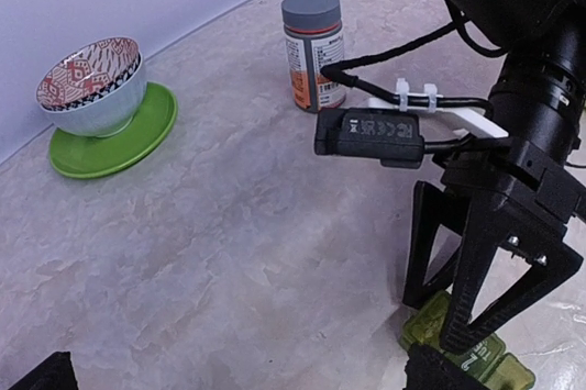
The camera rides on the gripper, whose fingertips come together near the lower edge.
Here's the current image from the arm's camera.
Would the gripper still be short of the patterned bowl at 87,71 after advancing 80 centimeters in the direction it points?

No

how much do we shift the wrist sideways to center the fingers on the patterned bowl at 87,71
No need to be exact.

The left/right displacement of the patterned bowl at 87,71 relative to the tool tip is 17 centimeters left.

Relative to my gripper, is the green plate at 79,157 on the left or the right?

To bring the tool in line with the green plate at 79,157, nudge it left.

Tell me how much farther the gripper must advance to line up with the green plate at 79,157. No need to be exact.

Measured along the approach axis, the fingertips are short of the green plate at 79,157 by 30 centimeters.

